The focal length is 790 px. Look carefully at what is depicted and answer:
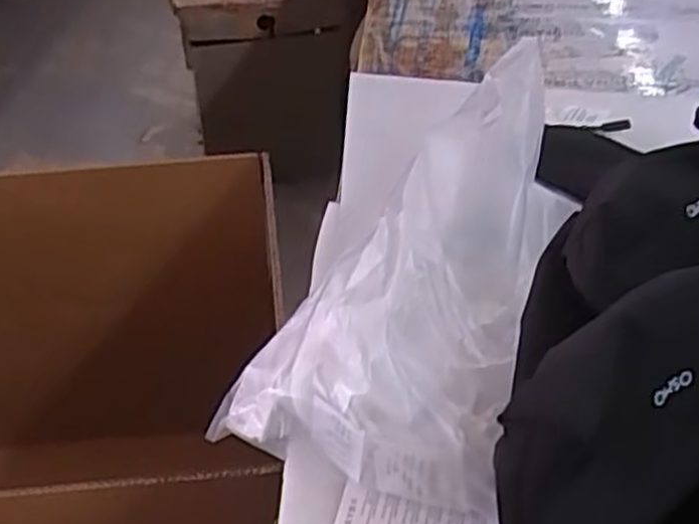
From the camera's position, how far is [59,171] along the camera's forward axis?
1004 millimetres

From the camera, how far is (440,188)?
55.5cm

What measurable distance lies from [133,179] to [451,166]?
56.8 centimetres

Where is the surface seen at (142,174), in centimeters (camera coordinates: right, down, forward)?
(-26.6, -11.3, 99.3)

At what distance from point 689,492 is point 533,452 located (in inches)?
3.37

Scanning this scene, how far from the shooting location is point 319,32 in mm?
1793

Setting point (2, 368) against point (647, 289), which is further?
point (2, 368)

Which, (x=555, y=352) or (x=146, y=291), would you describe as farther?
(x=146, y=291)

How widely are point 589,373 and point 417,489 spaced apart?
0.135 m

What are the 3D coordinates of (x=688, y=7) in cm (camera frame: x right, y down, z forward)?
(38.7, -29.2, 94.1)

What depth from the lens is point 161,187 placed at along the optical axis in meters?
1.001

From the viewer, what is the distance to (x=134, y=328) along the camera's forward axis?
3.497ft

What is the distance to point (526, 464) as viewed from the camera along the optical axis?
34.8cm

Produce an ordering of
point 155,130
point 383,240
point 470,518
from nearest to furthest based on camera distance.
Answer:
point 470,518 → point 383,240 → point 155,130

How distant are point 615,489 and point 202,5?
1624 mm

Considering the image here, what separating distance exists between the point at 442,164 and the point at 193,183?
1.703 ft

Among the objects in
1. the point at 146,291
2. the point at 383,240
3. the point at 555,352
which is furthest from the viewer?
the point at 146,291

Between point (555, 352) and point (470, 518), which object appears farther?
point (470, 518)

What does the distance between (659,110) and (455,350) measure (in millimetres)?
467

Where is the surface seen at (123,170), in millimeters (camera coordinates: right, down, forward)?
(-290, -117, 987)

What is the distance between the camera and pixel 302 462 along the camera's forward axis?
0.462 metres

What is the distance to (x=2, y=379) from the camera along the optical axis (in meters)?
1.116

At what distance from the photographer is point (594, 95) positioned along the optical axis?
0.809 meters
